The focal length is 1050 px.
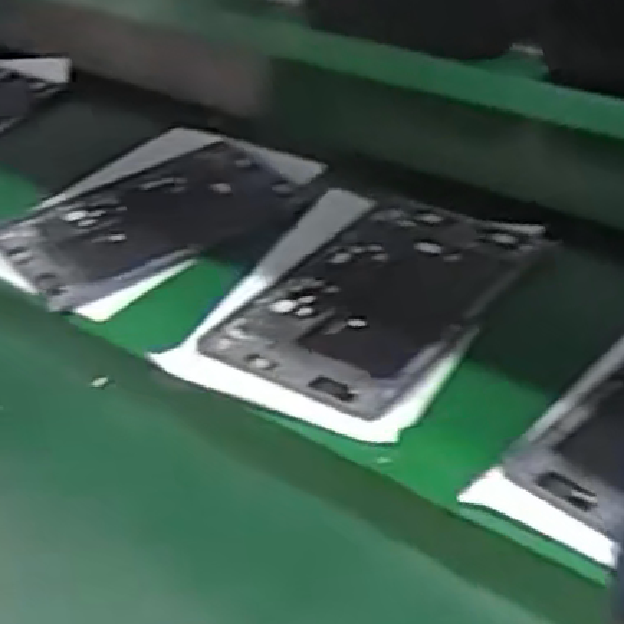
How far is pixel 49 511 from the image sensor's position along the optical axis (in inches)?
26.61

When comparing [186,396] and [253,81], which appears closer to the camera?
[186,396]

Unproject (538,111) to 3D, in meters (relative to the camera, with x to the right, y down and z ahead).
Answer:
(0.232, -0.204, 1.078)

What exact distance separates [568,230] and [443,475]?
1.037ft

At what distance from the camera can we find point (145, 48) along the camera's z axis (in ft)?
4.688

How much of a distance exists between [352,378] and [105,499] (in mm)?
186

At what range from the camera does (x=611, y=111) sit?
1.042m

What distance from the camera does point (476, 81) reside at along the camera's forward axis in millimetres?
1164

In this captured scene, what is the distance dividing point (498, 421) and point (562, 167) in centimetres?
48.7

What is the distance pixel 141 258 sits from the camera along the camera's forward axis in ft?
2.954

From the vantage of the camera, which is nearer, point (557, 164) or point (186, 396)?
point (186, 396)

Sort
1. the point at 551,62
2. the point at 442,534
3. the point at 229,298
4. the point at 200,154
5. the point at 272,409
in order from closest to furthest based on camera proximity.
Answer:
the point at 442,534, the point at 272,409, the point at 229,298, the point at 200,154, the point at 551,62

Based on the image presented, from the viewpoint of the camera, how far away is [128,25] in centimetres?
149.1

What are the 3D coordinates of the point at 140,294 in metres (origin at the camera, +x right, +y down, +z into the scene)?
(-0.140, -0.014, 0.868)

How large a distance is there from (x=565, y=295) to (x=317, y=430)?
1.038ft

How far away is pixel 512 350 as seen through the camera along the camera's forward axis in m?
0.955

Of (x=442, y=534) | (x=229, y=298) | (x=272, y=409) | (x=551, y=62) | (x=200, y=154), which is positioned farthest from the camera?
(x=551, y=62)

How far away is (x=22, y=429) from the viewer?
743 mm

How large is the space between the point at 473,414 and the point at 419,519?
0.102 m

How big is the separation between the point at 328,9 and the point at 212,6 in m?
0.194

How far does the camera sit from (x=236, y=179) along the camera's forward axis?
1.036 metres

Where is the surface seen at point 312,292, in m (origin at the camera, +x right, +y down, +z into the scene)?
(0.001, -0.015, 0.836)

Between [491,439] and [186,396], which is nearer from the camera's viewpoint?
[491,439]
